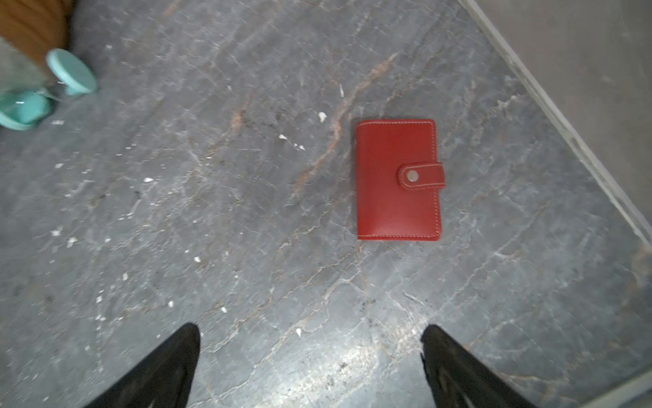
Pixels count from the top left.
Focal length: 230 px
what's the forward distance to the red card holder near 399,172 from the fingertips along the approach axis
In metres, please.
0.13 metres from the fingertips.
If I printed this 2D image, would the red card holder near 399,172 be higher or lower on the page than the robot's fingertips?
In the 2D image, the red card holder near 399,172 appears higher than the robot's fingertips.
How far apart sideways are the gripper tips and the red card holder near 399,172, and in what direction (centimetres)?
Roughly 8 centimetres right.
